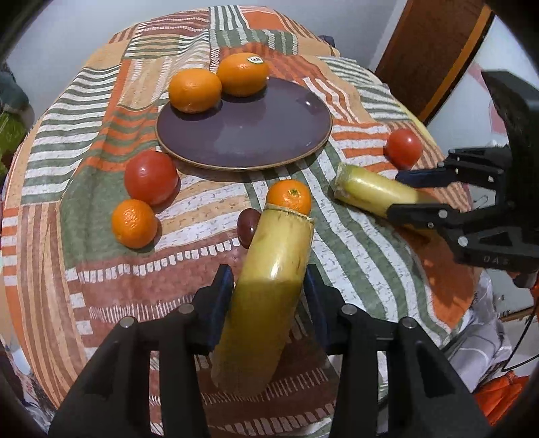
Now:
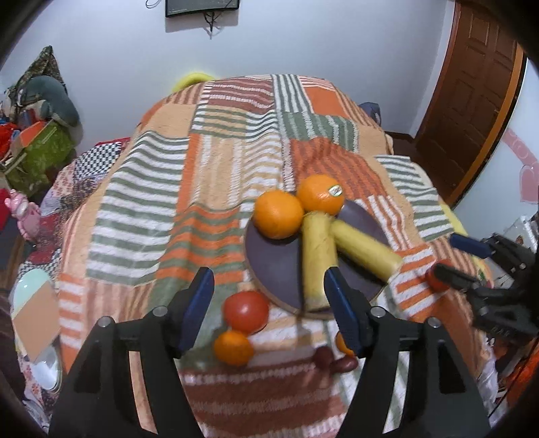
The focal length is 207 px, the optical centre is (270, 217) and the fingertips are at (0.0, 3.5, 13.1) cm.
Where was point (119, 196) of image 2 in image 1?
[53, 123]
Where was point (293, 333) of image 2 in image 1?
[209, 199]
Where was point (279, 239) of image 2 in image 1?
[196, 112]
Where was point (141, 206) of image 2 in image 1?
[72, 126]
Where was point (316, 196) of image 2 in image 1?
[234, 66]
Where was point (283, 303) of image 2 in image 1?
[195, 163]
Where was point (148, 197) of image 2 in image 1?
[78, 117]
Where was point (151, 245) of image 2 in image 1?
[77, 155]
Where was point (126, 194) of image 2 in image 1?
[58, 119]
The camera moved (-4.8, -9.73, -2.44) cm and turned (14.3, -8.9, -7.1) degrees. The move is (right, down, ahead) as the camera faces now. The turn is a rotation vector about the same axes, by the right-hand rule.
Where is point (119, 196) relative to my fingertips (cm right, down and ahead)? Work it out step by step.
Match in image 1: (53, 123)
Lens distortion: too large to triangulate
Depth ≈ 24.8 cm
Right of the camera ≈ -22.4 cm
Down from the camera ≈ -3.1 cm
Offset = (right, down, depth) - fingertips = (-22.4, -3.1, 24.8) - (0.0, 3.5, 13.1) = (-22.4, -6.6, 11.7) cm
Is that point where the fingertips would close? no
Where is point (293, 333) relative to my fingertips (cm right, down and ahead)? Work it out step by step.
Match in image 1: (209, 199)
Lens distortion: too large to triangulate
Depth ≈ 18.9 cm
Right of the camera ≈ 2.4 cm
Down from the camera ≈ 11.9 cm
Offset = (right, down, depth) - fingertips = (2.4, 11.9, 18.9) - (0.0, 3.5, 13.1) = (2.4, 8.4, 5.8) cm
Is that point where the fingertips would close? no
